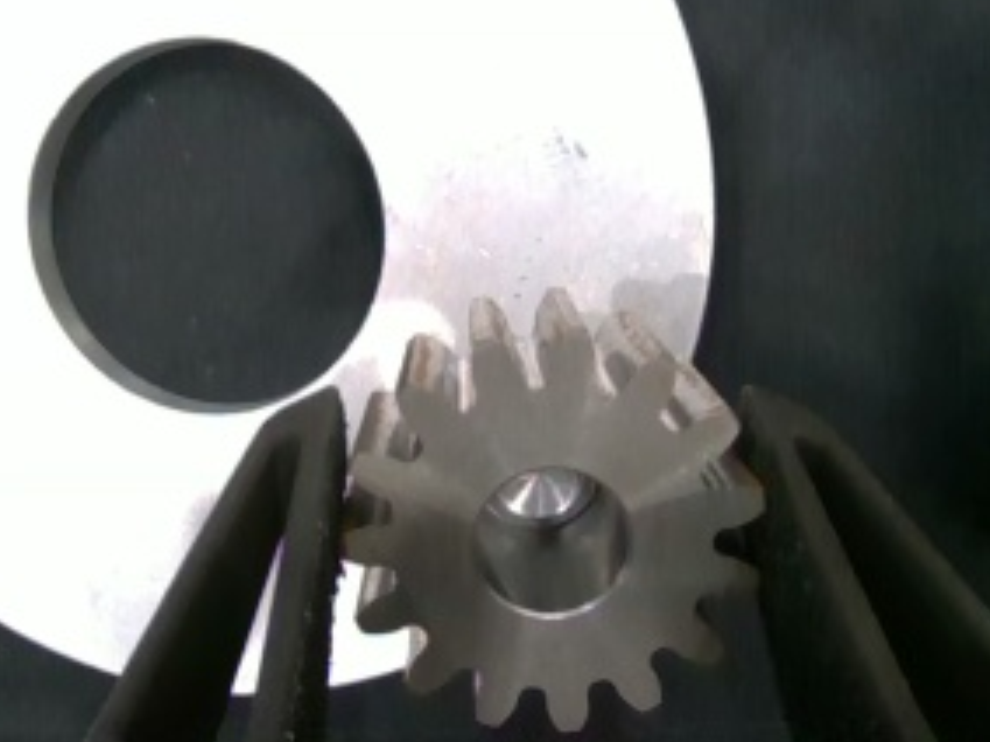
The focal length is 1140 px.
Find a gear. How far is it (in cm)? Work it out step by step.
Position in the image: (481, 544)
Endpoints: (355, 492), (735, 526)
Size in pixels = sqrt((735 - 355)**2 + (526 - 492)**2) = 382 px
True size ~ 3.6 cm
Depth = focal length * true size / size in pixels = 1140 * 3.6 / 382 = 10.7 cm
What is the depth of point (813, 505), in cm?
9.9
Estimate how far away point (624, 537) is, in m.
0.109
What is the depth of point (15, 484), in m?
0.170
